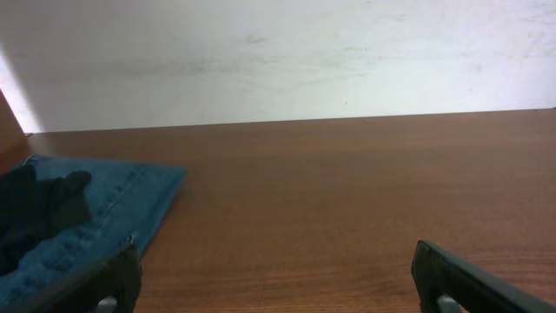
I'm aiming for the black fabric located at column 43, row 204: left or right from here? Answer in a sentence. -> From the hand's current position, the black fabric is to the left.
Advance the TCP 7 cm along its approach direction: would it remain short of the black fabric? (yes/no) -> yes
